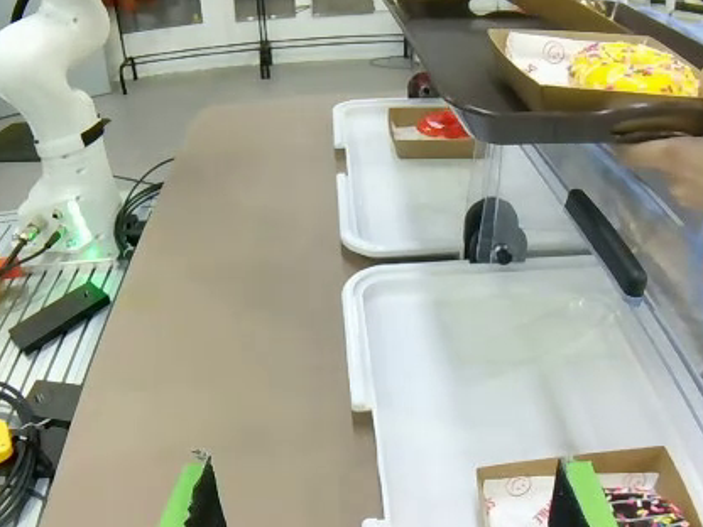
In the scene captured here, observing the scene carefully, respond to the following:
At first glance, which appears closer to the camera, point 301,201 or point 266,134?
point 301,201

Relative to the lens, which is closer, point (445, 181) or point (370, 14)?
point (445, 181)

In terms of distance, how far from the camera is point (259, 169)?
0.853 m

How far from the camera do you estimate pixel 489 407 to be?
1.536 ft

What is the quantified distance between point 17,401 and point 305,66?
3.880m

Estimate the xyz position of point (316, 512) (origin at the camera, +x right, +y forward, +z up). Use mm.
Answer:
(-24, 405, -174)

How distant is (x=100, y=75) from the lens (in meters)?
3.928

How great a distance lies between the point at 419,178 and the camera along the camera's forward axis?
794 millimetres

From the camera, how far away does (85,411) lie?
48.5 cm

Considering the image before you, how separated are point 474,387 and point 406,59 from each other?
13.384ft

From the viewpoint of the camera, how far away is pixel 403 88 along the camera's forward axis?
145.25 inches

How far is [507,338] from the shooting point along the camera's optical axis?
53.2 centimetres

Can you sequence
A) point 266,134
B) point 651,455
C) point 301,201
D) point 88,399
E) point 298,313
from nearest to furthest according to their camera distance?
point 651,455, point 88,399, point 298,313, point 301,201, point 266,134

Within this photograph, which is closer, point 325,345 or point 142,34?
point 325,345

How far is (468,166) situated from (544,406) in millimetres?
429

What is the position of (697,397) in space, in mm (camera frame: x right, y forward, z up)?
(295, 456, -111)

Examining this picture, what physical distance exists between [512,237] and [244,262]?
28.6 cm

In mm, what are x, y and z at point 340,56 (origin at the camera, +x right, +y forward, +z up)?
(-79, 4284, 1504)

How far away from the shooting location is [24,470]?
1.897ft

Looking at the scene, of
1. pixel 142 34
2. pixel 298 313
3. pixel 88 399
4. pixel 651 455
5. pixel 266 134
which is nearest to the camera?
pixel 651 455

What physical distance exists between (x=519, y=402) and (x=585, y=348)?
0.310ft

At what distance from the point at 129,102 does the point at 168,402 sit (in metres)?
3.753

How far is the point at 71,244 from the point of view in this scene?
934 millimetres
